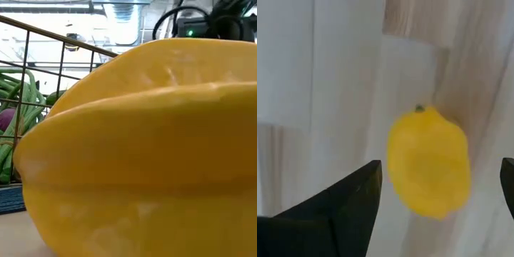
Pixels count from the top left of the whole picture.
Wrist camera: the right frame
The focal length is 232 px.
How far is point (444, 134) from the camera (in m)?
0.127
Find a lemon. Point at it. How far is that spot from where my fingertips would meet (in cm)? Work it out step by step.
Where the fingertips would meet: at (441, 168), depth ≈ 10.9 cm
Lemon: at (427, 161), depth ≈ 12.5 cm
Forward = object depth − fingertip depth = 12.5 − 10.9 = 1.6 cm
Right of the fingertips ≈ -0.6 cm
Down from the fingertips ≈ -0.1 cm
Total distance = √(forward² + right² + down²) = √(1.6² + (-0.6)² + (-0.1)²) = 1.7 cm
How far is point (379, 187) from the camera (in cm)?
10.0
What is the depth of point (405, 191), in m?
0.131
